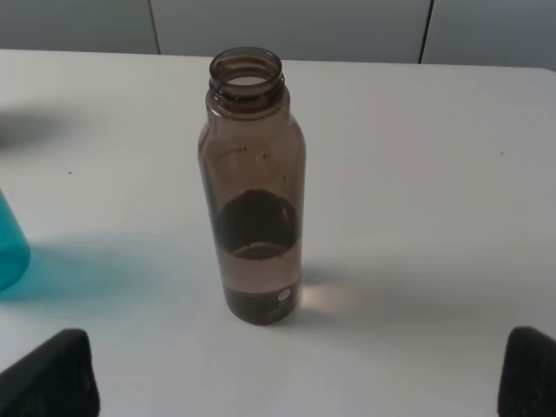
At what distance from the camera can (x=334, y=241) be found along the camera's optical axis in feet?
1.539

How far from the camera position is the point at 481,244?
46.9 cm

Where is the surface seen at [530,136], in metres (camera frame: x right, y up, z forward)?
(0.265, 0.077, 0.565)

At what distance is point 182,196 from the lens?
0.500 metres

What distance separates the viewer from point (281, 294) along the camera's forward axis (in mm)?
393

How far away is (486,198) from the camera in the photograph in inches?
19.89

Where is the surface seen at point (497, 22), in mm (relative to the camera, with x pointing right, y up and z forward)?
(311, 269, 765)

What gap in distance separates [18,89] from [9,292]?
0.914 feet

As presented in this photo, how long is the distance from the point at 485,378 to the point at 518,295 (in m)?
0.083

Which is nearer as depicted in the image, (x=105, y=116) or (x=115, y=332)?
(x=115, y=332)

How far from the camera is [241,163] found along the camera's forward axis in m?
0.290

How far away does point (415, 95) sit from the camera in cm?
61.0

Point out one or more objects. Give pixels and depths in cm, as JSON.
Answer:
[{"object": "bottle", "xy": [254, 200], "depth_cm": 30.8}]

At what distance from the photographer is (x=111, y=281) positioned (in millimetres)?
438

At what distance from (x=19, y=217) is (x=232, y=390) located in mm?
256

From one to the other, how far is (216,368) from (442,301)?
188mm
